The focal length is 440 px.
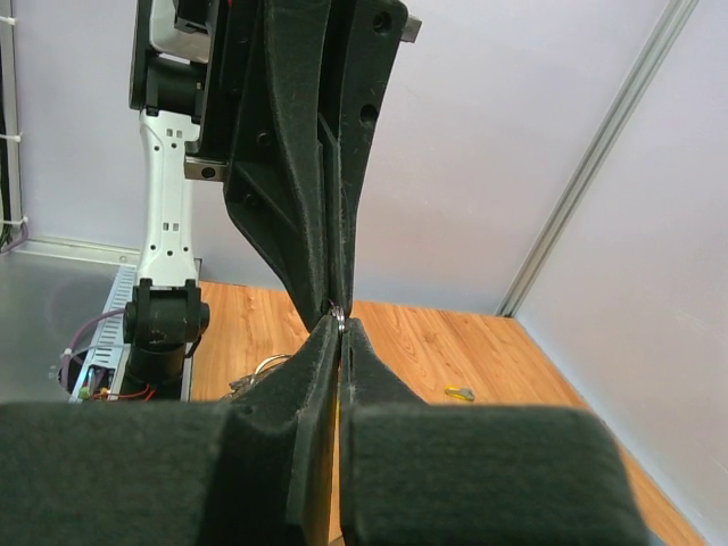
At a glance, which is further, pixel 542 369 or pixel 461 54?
pixel 542 369

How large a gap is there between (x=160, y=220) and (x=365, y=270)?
514 mm

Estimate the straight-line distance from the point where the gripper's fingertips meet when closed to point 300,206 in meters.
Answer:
0.05

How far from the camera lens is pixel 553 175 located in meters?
0.94

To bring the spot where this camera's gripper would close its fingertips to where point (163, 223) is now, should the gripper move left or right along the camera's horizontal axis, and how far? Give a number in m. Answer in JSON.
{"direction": "left", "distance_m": 0.212}

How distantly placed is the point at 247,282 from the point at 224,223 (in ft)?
0.44

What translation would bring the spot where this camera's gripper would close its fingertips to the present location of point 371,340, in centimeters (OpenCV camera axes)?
(2.6, 10.7, 65.1)

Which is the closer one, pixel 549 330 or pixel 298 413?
pixel 298 413

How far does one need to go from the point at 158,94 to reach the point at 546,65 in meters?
0.68

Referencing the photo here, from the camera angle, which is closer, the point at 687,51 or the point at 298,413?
the point at 298,413

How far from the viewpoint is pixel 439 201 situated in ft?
2.96

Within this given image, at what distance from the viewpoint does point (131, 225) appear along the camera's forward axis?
2.533 feet

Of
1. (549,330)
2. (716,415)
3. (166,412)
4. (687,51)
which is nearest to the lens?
(166,412)

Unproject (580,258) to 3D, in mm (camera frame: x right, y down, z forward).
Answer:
(464, -24, 929)

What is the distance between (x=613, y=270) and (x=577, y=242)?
0.362 ft

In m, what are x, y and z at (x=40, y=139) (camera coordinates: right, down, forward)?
(-0.489, -0.200, 0.668)

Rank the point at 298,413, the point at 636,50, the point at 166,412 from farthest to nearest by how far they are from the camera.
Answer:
the point at 636,50 → the point at 298,413 → the point at 166,412

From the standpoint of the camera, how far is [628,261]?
829 millimetres

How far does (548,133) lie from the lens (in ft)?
2.89

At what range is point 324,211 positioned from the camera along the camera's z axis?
0.16 metres

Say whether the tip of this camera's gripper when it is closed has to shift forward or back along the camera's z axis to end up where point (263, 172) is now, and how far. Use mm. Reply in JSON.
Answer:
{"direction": "forward", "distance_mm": 31}

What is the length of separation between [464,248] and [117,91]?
711 millimetres

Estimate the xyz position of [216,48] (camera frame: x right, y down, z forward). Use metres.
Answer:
(-0.053, -0.081, 0.160)

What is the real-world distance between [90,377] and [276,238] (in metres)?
0.48

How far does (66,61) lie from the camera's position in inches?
24.62

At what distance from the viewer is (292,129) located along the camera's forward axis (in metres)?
0.15

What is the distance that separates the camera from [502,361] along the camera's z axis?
34.53 inches
